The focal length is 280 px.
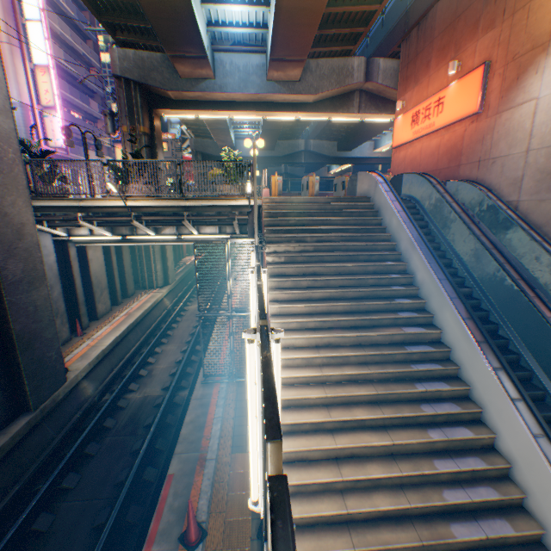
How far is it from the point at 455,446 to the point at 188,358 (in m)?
11.0

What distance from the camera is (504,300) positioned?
6.97 metres

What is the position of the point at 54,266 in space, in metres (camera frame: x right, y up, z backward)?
(-9.40, 0.38, -11.73)

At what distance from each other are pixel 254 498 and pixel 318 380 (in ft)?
10.6

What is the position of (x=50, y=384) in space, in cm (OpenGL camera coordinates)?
(-722, -349, -884)

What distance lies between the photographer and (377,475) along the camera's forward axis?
456 cm

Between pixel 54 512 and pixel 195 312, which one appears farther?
pixel 195 312

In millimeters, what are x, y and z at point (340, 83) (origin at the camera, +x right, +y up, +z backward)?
(4273, 12592, -18109)

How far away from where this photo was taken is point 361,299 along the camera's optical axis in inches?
281

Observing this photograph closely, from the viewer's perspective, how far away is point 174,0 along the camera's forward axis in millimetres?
10945

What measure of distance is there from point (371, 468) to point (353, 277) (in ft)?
13.9

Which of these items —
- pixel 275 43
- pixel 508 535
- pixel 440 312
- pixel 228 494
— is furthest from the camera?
pixel 275 43

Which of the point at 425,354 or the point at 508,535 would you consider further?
the point at 425,354

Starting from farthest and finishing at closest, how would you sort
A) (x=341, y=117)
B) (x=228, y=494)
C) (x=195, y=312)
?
(x=341, y=117), (x=195, y=312), (x=228, y=494)

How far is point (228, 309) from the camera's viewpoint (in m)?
9.16

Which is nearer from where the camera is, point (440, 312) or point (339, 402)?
point (339, 402)

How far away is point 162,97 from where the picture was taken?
18.7 meters

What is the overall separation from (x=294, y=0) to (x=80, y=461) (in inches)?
701

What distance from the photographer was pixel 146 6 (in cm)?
1126

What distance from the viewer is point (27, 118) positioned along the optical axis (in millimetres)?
24984

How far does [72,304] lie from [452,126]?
19.2m

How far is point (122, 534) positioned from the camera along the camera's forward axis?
6.17 meters

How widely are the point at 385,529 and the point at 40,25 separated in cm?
4020
